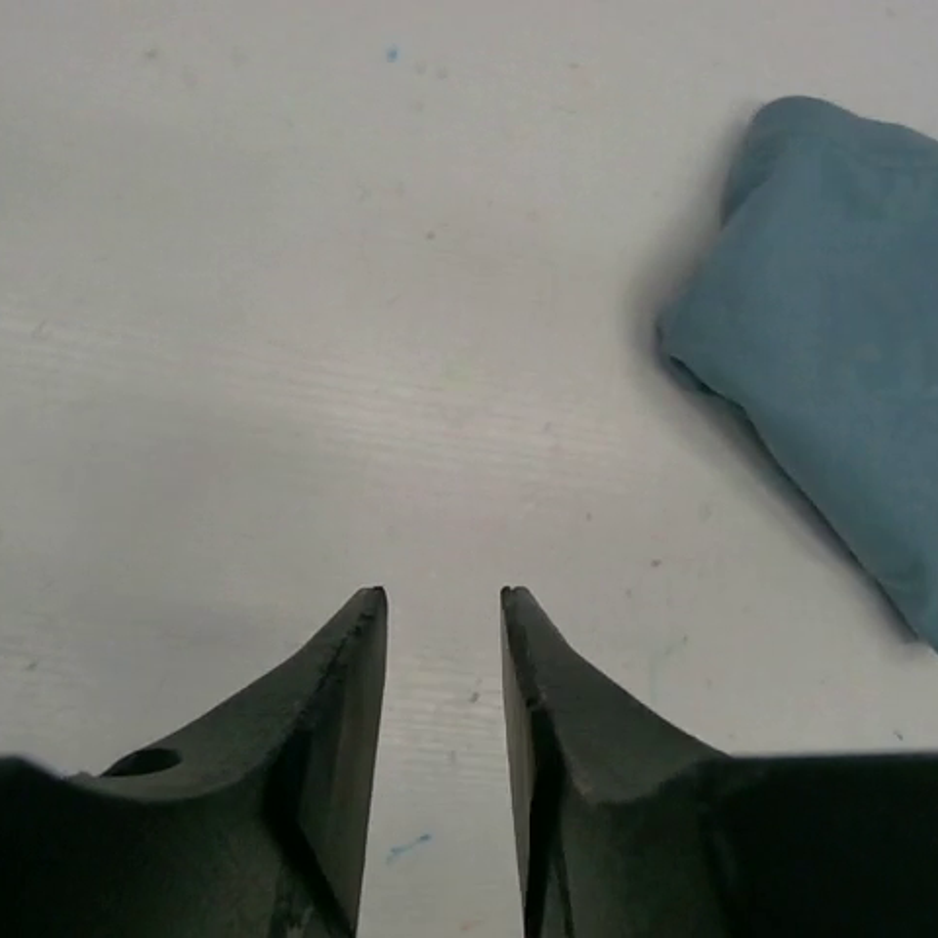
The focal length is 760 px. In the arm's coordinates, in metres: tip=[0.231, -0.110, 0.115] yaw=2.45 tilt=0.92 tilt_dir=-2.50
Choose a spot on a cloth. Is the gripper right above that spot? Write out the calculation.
Cloth: pixel (890, 307)
Where the gripper would land: (360, 561)
Gap right in the image ≈ 0.193 m
Gap up in the image ≈ 0.095 m
Image right, in the arm's axes = (cos(yaw), sin(yaw)) = (cos(2.45), sin(2.45)) = (-0.770, 0.638)
Image up, in the arm's axes = (-sin(yaw), cos(yaw)) = (-0.638, -0.770)
Move = gap right · image right + gap up · image up = 0.193 · (-0.770, 0.638) + 0.095 · (-0.638, -0.770) = (-0.209, 0.050) m
Goal = tip + move = (0.231, -0.110) + (-0.209, 0.050) = (0.022, -0.060) m
Distance to move = √((-0.209)² + 0.050²) = 0.215 m
Lined up (within 0.02 m)? 0.215 ≥ 0.02, so no
